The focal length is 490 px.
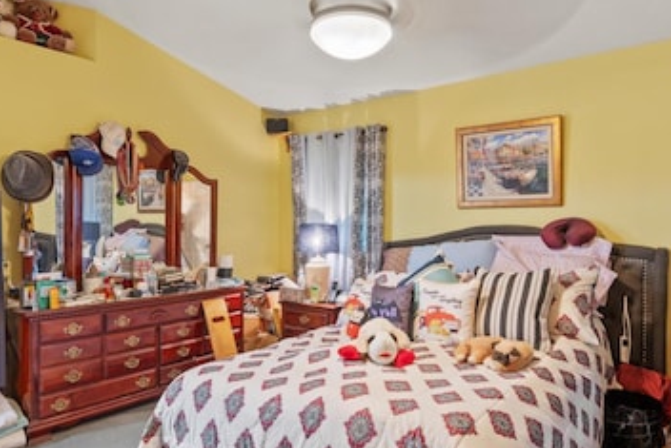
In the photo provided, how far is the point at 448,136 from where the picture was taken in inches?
150

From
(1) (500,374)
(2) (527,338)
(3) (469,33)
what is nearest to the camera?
(1) (500,374)

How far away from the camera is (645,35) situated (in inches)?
112

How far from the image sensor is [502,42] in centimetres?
311

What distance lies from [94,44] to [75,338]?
80.2 inches

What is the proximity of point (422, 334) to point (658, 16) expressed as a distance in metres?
2.20

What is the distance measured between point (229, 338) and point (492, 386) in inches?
95.0

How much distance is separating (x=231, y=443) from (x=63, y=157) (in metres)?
2.40

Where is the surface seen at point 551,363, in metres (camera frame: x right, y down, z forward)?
(1.01, 0.65, 2.24)

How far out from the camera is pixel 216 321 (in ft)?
12.6

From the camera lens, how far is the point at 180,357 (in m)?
3.69

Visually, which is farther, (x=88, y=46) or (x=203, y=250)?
(x=203, y=250)

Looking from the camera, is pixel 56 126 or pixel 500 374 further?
pixel 56 126

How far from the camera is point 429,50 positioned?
10.7 feet

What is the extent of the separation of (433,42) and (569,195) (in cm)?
136

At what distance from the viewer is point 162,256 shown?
3.96 metres

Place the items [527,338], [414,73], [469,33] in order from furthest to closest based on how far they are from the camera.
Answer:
[414,73]
[469,33]
[527,338]

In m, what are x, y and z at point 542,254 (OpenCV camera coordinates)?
(1.36, 0.20, 3.15)

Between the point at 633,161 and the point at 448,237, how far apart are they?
51.9 inches

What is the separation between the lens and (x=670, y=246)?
2859 millimetres

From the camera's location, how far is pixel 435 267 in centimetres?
314

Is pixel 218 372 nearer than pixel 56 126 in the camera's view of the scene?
Yes

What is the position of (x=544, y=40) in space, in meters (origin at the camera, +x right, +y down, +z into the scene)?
(1.33, -1.16, 3.05)
